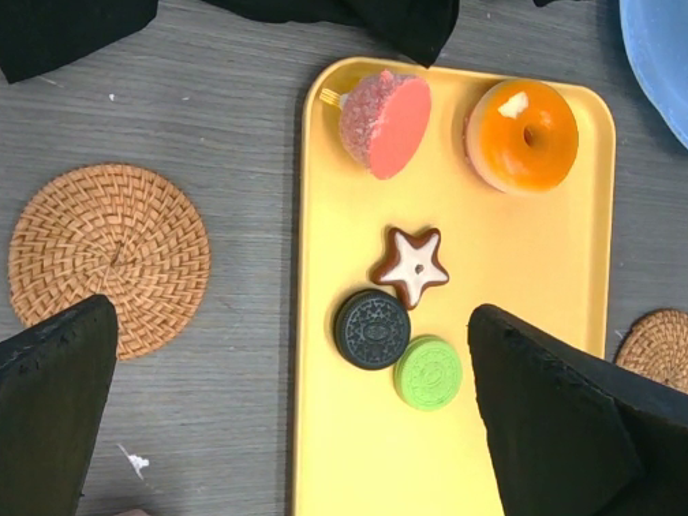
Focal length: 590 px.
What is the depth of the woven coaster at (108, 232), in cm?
28.5
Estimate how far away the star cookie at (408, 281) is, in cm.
34.3
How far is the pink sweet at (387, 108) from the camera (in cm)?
28.6
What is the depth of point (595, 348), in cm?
40.4
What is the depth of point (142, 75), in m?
0.296
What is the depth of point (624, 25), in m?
0.381
